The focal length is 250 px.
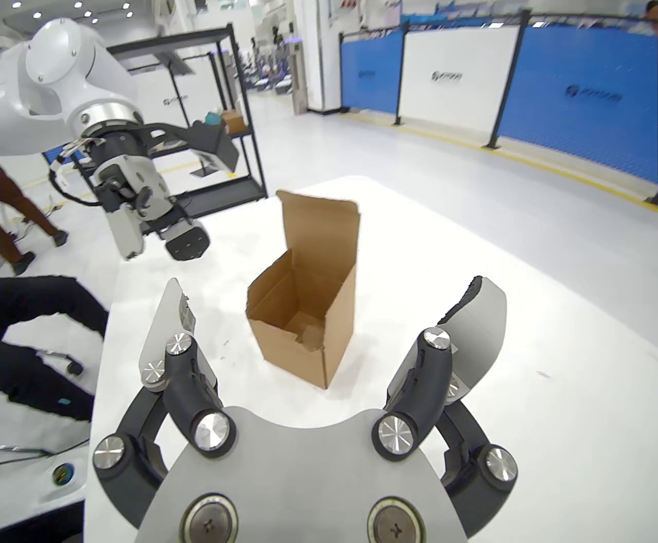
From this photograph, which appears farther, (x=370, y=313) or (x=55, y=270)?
(x=55, y=270)

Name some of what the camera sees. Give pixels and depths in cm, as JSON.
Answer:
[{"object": "carton", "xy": [304, 320], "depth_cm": 32.2}]

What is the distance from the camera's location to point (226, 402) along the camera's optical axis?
256 mm

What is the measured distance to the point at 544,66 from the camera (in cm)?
165.5

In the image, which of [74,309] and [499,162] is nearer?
[74,309]

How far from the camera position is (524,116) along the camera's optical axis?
6.269 feet

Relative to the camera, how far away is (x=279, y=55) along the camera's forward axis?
4.056 meters

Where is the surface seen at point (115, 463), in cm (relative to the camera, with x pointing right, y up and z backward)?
(-5.1, -5.1, -6.3)

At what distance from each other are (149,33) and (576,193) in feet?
22.561

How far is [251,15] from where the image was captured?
4.072 meters

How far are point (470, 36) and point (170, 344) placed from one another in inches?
123.01

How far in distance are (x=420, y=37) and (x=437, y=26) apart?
0.174 m

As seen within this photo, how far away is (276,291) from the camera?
0.275 metres

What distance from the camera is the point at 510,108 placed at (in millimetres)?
1969

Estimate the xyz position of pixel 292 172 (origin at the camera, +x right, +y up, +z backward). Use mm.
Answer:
(-191, 851, -2223)

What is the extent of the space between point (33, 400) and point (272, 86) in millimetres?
5433

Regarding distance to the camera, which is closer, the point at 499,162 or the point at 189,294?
the point at 189,294

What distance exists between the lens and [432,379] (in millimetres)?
69
